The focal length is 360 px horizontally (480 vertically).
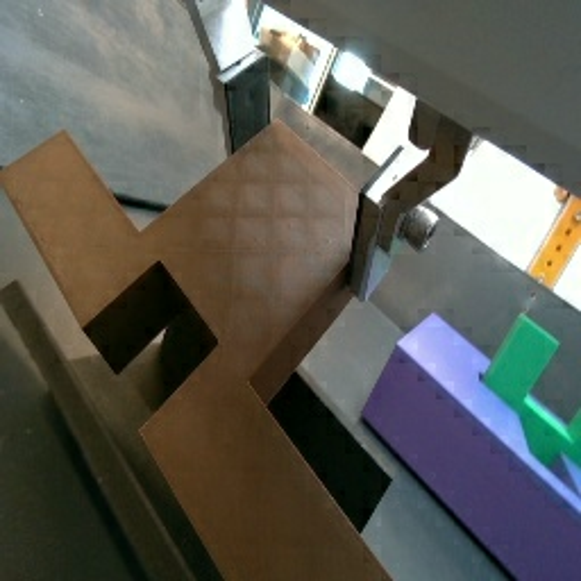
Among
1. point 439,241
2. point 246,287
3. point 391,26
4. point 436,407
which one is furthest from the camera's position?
point 439,241

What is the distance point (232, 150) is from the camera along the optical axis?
14.4 cm

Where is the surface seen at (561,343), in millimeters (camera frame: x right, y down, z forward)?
(365, 53, 461)

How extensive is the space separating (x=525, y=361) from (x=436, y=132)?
27.5cm

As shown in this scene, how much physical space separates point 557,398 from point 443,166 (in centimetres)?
49.6

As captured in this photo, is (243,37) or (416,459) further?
(416,459)

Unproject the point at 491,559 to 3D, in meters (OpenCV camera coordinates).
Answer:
(0.135, 0.131, 0.228)

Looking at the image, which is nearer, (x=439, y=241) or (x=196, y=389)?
(x=196, y=389)

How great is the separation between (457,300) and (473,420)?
0.31 m

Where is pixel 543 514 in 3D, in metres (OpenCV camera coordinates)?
(0.156, 0.101, 0.211)

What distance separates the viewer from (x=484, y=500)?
22.6 cm

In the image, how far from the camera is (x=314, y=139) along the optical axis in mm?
619

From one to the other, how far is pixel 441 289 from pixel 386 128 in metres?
0.26

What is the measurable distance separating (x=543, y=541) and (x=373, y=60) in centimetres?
24.7

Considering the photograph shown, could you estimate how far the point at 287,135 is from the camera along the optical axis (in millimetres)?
142

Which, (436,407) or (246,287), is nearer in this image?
(246,287)

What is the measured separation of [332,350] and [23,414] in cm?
25.2

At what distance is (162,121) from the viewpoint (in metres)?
0.36

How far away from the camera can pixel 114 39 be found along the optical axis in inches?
12.82

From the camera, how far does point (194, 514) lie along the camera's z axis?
0.282 feet

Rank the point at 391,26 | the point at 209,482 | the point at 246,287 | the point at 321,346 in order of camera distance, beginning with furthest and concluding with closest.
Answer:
the point at 321,346 > the point at 246,287 > the point at 209,482 > the point at 391,26

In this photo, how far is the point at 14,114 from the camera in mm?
240

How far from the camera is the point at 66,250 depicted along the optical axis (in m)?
0.12
